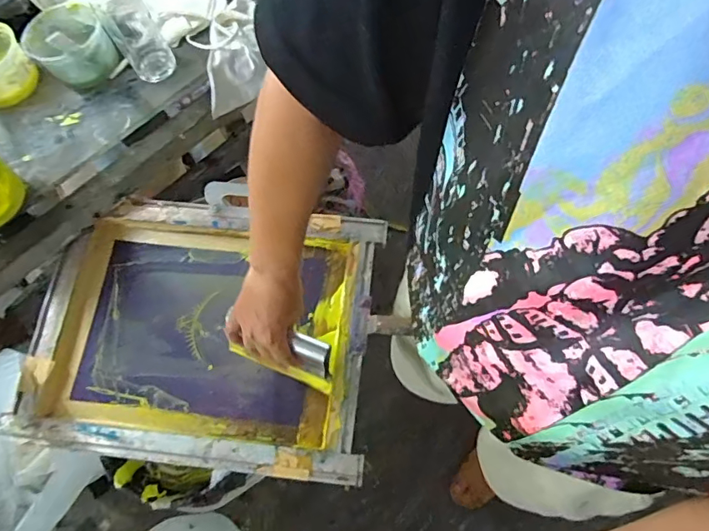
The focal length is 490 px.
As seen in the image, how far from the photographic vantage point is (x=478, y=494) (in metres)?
1.224

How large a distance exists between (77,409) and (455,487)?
0.917m

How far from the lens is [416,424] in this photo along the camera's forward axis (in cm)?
132.6

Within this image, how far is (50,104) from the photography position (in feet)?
2.522

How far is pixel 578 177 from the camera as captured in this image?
0.212 m

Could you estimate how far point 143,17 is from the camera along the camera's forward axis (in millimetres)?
778

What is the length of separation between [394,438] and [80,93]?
1.053m

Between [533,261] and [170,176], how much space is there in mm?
696

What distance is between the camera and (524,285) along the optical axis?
0.279 m

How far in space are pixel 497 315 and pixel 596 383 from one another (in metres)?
0.067

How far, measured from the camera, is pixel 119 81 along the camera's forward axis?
76.5 centimetres

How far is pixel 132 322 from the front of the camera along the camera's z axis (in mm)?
753

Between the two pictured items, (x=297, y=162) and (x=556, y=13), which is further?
(x=297, y=162)

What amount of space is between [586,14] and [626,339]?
168 mm

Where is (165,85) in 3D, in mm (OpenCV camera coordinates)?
(-287, -274, 752)

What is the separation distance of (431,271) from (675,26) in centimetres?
25.4

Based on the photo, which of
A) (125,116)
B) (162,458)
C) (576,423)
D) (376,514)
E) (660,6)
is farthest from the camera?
(376,514)

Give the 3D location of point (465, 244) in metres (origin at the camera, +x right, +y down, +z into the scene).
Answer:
(0.072, -0.014, 0.317)

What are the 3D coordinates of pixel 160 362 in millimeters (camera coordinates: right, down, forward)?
(-284, 142, 725)

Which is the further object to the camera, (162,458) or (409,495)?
(409,495)

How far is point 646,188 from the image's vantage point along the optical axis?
193mm

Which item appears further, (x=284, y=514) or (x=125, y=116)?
(x=284, y=514)

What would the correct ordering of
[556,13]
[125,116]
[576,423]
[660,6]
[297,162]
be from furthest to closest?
[125,116], [297,162], [576,423], [556,13], [660,6]
